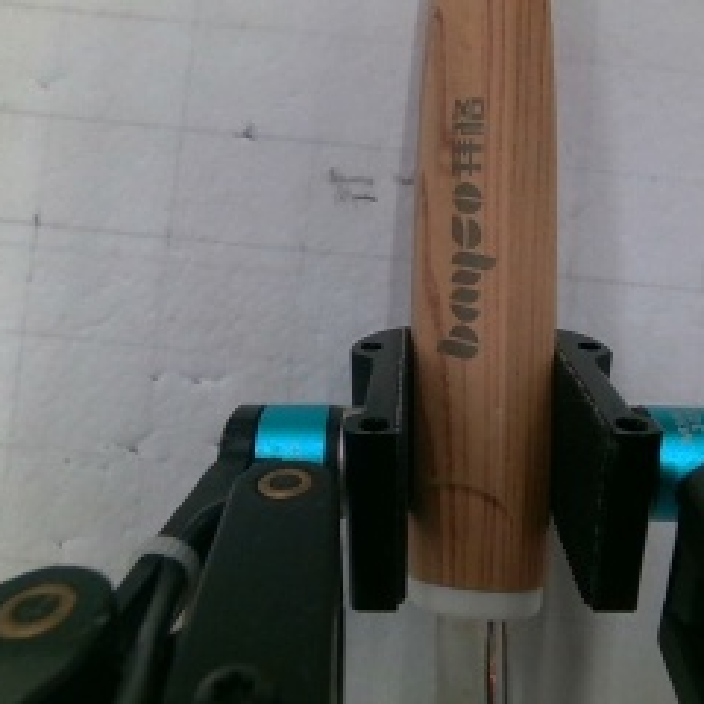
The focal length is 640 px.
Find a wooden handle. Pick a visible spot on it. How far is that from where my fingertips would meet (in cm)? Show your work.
Where the fingertips would meet: pixel (468, 394), depth ≈ 11.4 cm
Wooden handle: pixel (485, 227), depth ≈ 8.0 cm
Forward = object depth - fingertip depth = 8.0 - 11.4 = -3.4 cm
Right of the fingertips ≈ -0.1 cm
Down from the fingertips ≈ -2.3 cm
Straight-line distance = √(forward² + right² + down²) = √((-3.4)² + (-0.1)² + (-2.3)²) = 4.1 cm
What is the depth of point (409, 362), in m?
0.085
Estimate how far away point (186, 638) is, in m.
0.048
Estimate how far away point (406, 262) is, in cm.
11.1
